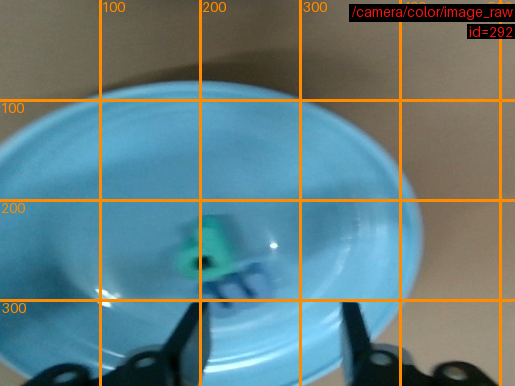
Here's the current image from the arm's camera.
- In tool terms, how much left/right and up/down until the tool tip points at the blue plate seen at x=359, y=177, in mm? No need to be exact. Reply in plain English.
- Shift 36mm to the right and 58mm up.
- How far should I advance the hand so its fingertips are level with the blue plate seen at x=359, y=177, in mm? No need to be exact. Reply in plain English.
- Roughly 19mm ahead of the tips.
